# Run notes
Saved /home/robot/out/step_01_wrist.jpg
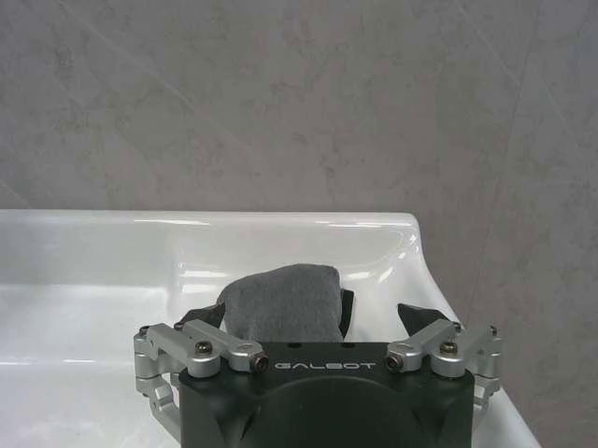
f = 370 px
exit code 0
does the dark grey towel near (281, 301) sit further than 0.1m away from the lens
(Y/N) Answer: Y
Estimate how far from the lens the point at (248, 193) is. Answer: 0.326m
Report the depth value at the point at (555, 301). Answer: 0.381m
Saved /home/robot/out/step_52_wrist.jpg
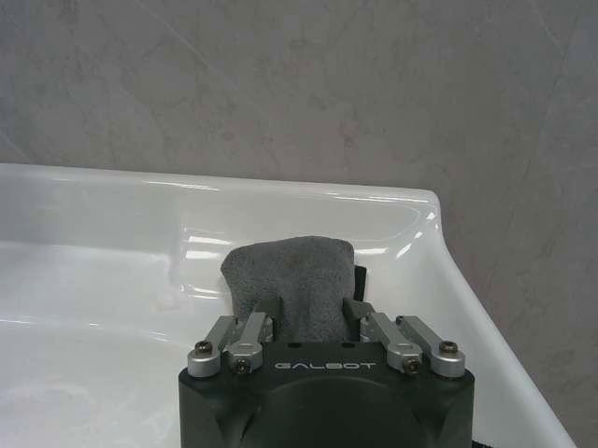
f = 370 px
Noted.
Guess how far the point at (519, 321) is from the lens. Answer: 0.376m
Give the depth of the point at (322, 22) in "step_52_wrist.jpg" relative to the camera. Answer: 0.261m
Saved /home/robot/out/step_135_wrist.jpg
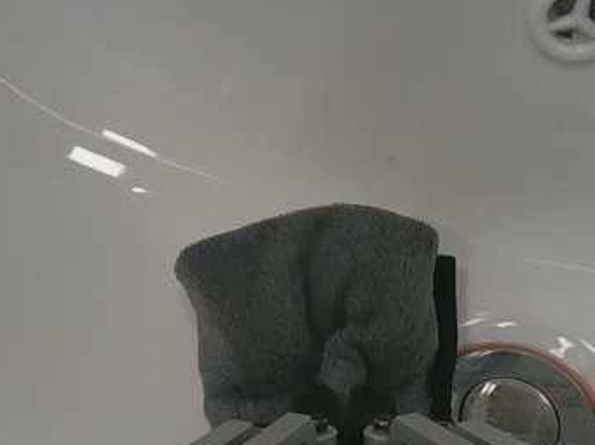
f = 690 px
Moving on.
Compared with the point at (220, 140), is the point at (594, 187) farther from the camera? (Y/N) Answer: N
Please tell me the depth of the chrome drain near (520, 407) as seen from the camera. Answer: 0.226m
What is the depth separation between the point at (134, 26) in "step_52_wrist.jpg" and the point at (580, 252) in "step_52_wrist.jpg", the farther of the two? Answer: 0.075m
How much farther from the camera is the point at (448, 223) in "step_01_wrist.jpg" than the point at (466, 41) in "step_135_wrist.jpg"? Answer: 0.126m
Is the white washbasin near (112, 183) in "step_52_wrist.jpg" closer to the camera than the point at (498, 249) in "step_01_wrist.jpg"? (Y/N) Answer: Y
